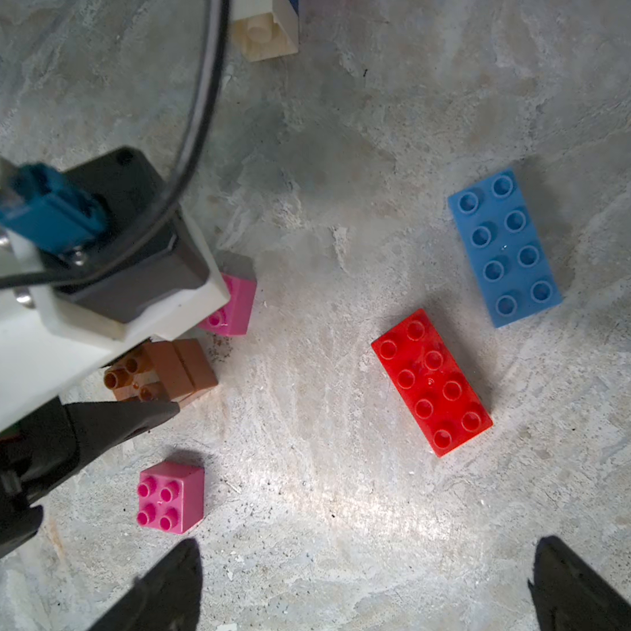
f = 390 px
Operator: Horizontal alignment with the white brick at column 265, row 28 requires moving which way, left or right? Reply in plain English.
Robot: Compared with the jaws, the white brick at column 265, row 28 is off to the left.
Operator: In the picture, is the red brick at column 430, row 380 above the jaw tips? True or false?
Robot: True.
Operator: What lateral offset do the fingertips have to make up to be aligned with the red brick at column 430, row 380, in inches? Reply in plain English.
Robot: With respect to the gripper tips, the lateral displacement of the red brick at column 430, row 380 is 1.2 in to the right.
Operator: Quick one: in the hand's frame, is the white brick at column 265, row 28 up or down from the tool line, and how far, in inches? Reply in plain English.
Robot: From the hand camera's perspective, the white brick at column 265, row 28 is offset from the gripper centerline by 5.2 in up.
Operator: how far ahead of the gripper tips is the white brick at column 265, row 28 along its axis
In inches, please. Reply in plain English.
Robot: The forward offset of the white brick at column 265, row 28 from the gripper's fingertips along the tool axis is 7.0 in.
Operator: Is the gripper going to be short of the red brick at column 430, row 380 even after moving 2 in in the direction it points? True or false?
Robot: True
